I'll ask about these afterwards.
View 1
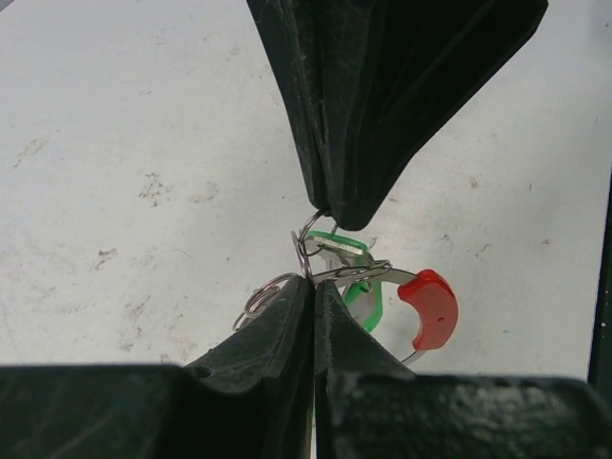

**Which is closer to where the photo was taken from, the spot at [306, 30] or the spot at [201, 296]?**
The spot at [306, 30] is closest.

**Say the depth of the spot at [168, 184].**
Somewhere near 40.1 centimeters.

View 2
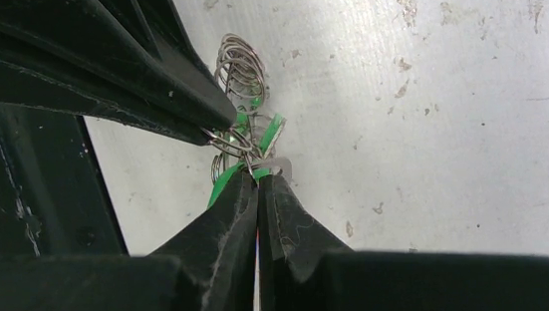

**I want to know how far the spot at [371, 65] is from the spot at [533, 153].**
11.7 centimeters or so.

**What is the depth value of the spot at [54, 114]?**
29.6 centimeters.

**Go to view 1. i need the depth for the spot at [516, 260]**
I'd say 32.0 centimeters.

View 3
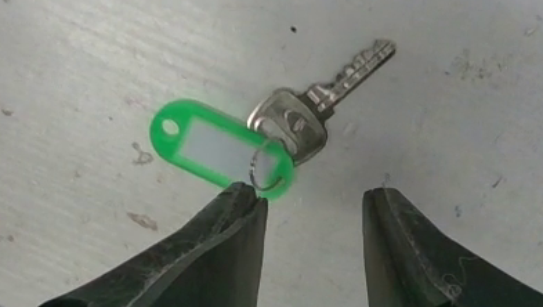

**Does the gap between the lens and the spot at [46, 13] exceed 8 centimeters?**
Yep

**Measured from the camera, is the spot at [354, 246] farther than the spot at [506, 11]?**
Yep

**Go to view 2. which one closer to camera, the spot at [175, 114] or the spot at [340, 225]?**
The spot at [175, 114] is the nearer one.

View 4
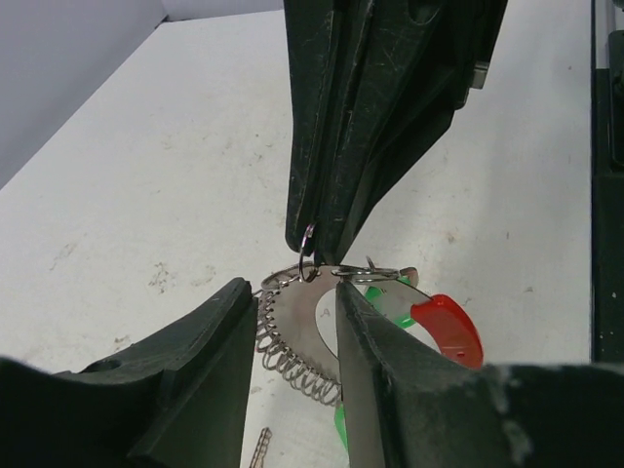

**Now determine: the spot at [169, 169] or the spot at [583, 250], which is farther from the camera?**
The spot at [169, 169] is the farther one.

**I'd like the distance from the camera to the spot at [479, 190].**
It's about 36.8 centimeters away.

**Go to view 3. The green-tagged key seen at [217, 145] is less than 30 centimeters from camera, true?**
Yep

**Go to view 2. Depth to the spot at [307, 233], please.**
The depth is 9.0 centimeters.

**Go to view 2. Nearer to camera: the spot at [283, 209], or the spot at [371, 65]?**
The spot at [283, 209] is nearer the lens.

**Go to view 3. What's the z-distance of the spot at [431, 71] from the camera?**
That's 18.7 centimeters.

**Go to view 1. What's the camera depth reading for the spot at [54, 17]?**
The camera is 57.0 centimeters from the spot at [54, 17].

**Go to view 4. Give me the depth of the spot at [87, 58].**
72.8 centimeters, roughly.

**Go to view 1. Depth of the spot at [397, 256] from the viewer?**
Approximately 33.4 centimeters.

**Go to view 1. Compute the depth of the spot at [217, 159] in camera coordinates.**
Roughly 41.0 centimeters.

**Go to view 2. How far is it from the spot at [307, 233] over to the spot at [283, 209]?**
My estimate is 1.5 centimeters.

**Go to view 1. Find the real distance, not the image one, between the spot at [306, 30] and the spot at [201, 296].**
That's roughly 26.9 centimeters.

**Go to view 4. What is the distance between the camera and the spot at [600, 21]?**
About 47.1 centimeters from the camera.

